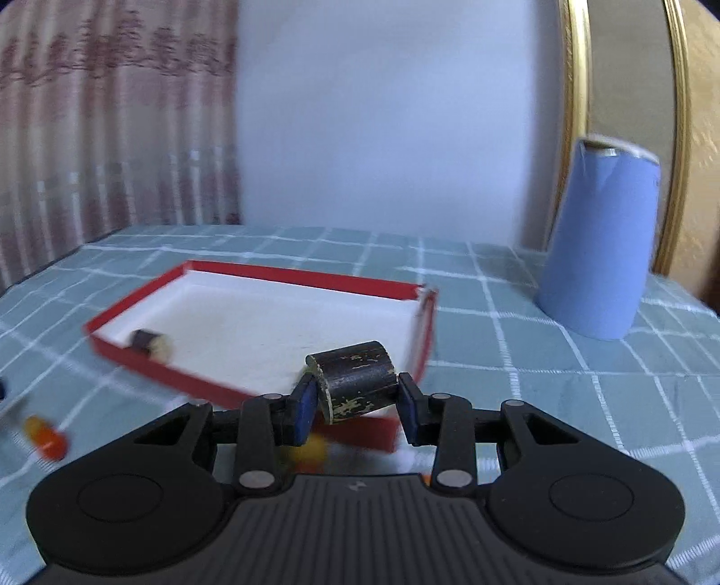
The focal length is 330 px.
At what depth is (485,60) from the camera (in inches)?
29.49

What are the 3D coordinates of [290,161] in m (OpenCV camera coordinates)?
(-0.240, -0.511, 1.159)

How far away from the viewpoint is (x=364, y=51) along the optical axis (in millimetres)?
881

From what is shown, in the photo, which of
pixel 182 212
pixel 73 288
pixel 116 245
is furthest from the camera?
pixel 182 212

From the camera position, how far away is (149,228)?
69.7 cm

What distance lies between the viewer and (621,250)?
0.280m

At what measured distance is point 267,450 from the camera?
67mm

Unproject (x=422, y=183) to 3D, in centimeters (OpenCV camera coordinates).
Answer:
(20.7, -36.3, 99.8)

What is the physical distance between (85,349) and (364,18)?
1.171 metres

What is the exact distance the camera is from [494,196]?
916 mm

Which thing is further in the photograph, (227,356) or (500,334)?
(500,334)

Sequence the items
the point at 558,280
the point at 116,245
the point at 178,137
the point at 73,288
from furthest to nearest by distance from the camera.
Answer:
the point at 178,137 → the point at 116,245 → the point at 73,288 → the point at 558,280

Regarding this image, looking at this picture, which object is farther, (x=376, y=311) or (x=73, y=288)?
(x=73, y=288)

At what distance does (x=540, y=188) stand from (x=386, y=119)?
51.9 cm

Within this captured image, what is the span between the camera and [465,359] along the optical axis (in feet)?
0.958

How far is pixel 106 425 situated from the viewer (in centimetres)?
19.5

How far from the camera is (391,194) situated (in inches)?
41.54

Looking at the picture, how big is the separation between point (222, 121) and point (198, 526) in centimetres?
146.6

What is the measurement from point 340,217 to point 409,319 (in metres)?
0.888

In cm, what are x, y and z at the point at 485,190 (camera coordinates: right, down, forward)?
(38.7, -32.7, 92.1)

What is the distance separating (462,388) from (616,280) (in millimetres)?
226

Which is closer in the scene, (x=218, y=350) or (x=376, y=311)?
(x=218, y=350)

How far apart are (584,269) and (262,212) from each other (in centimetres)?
122.5
